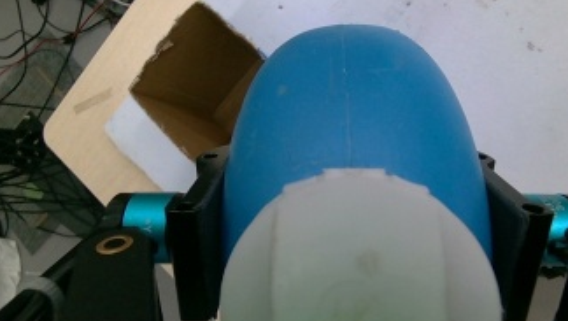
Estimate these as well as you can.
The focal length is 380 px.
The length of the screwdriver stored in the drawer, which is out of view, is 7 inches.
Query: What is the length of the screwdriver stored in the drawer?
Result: The screwdriver stored in the drawer is 7 inches long.
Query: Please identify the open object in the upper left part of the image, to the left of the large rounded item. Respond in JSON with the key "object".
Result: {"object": "cardboard box"}
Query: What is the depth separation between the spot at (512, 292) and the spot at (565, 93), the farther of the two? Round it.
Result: The spot at (565, 93) sits 30 cm further back.
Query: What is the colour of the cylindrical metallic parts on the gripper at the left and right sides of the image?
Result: The cylindrical metallic parts are teal.
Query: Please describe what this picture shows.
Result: The picture shows a large, rounded object with a translucent whitish part held between the black jaws of a gripper above a table, with an open container and a tangle of cables in the background.
